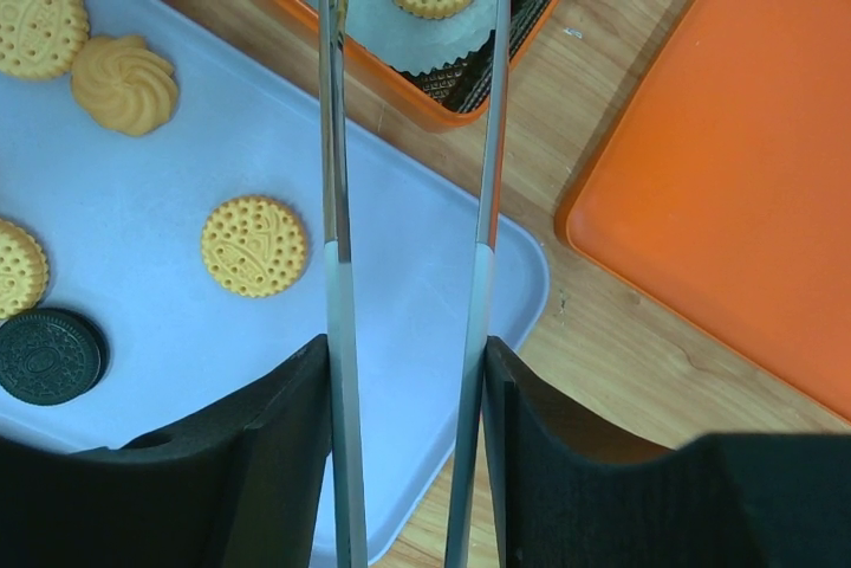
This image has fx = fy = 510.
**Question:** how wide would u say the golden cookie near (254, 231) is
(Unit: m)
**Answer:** 0.048 m.

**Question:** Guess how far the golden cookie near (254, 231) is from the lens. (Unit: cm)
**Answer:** 23.7 cm.

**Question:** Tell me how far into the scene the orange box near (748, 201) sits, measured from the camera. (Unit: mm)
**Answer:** 281 mm.

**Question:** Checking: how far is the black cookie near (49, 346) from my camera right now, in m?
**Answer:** 0.233 m.

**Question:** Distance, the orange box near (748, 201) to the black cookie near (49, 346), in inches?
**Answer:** 14.4 in.

